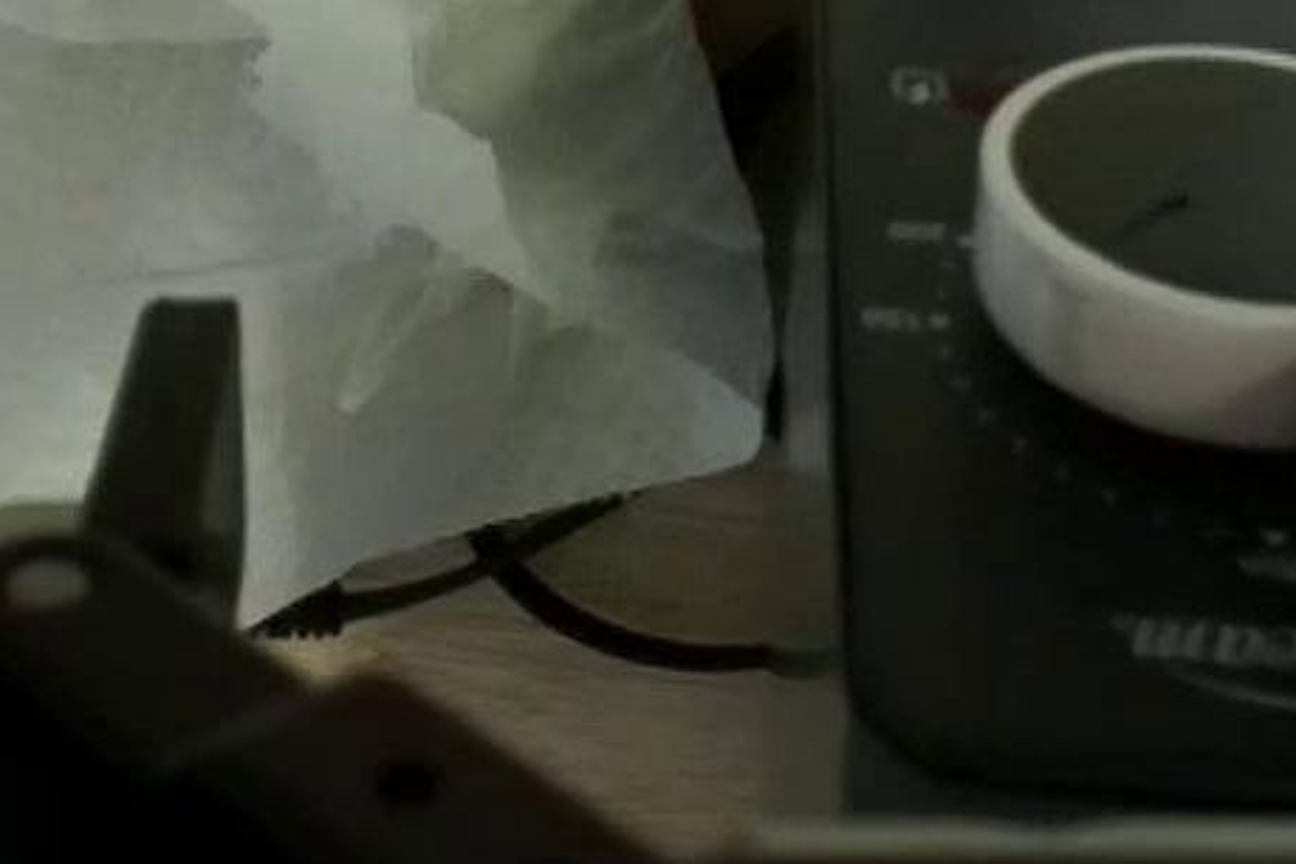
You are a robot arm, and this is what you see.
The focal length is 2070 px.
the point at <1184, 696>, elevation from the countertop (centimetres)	19.7
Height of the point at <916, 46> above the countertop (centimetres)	11.0
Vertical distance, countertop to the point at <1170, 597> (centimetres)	18.7
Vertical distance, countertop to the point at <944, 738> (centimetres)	20.0
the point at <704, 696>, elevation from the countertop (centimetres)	0.0
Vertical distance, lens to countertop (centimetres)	32.2
